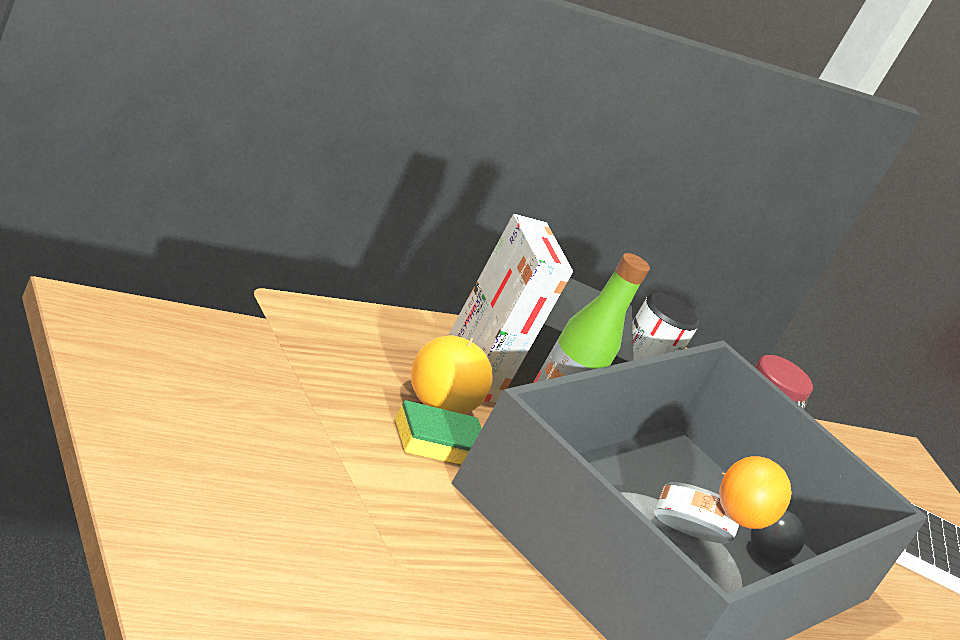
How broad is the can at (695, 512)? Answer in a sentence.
I'd estimate 8 cm.
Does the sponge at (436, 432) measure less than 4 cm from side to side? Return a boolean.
False
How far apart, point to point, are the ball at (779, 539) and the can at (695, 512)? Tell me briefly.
About 14 cm.
